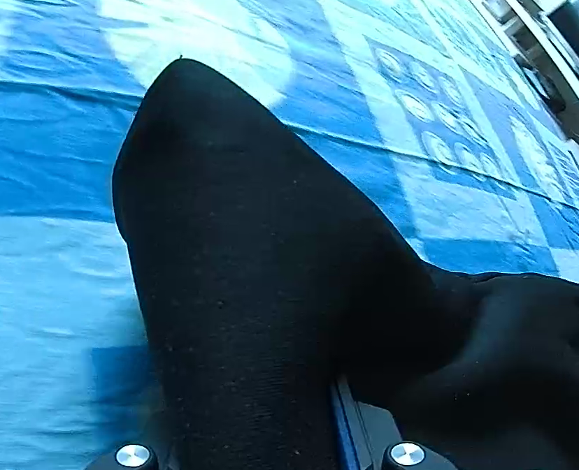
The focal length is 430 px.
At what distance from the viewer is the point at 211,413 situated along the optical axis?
3.18 inches

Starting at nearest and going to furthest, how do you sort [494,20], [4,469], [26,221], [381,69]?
[4,469] < [26,221] < [381,69] < [494,20]

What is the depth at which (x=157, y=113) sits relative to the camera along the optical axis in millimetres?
104

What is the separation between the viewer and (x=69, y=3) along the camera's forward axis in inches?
6.68

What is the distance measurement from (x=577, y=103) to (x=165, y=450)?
2.002 metres

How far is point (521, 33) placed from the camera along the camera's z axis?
1.672m

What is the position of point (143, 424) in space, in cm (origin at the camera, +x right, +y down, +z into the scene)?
(-4.2, 5.5, 11.1)

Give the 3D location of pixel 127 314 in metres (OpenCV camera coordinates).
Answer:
(-0.050, 0.024, 0.125)

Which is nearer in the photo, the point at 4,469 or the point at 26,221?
the point at 4,469

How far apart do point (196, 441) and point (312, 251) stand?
0.052 metres

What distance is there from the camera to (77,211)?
13.0cm

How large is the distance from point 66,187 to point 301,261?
3.39 inches

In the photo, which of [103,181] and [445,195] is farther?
[445,195]

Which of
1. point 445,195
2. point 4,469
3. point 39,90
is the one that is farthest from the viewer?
point 445,195

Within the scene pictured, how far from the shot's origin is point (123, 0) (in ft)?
0.630

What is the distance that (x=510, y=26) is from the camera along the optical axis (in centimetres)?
166.6

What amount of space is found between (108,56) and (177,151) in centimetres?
10.3

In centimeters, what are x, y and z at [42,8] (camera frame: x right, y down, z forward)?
(-11.4, -11.0, 15.9)

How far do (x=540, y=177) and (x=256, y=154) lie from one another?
1.557 ft

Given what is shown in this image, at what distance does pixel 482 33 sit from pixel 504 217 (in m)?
0.591

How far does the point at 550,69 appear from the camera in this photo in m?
1.621

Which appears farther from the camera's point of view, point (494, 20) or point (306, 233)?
point (494, 20)

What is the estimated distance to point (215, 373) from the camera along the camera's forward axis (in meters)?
0.085
